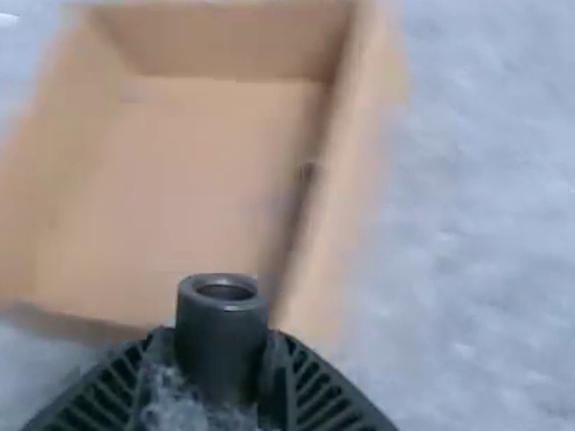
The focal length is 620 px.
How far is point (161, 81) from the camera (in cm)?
33.3
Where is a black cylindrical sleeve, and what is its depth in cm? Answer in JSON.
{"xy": [218, 319], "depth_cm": 10.9}
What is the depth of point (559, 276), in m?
0.221
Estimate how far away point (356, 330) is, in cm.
23.4
